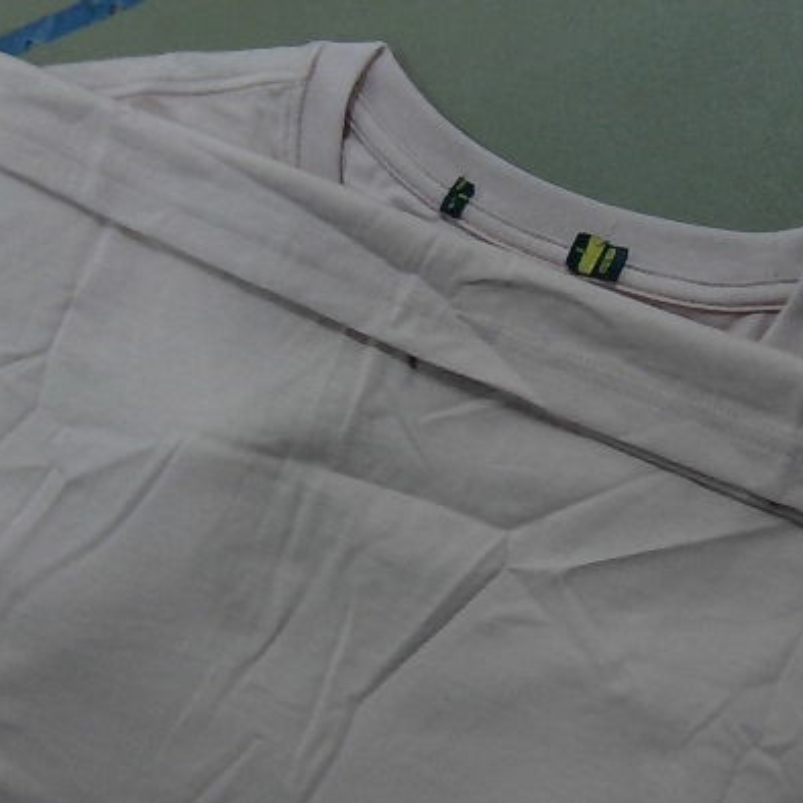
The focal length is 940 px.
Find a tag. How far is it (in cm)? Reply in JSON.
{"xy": [596, 259], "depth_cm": 29.0}
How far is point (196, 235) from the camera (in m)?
0.325
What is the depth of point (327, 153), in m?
0.312
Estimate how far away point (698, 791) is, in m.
0.275
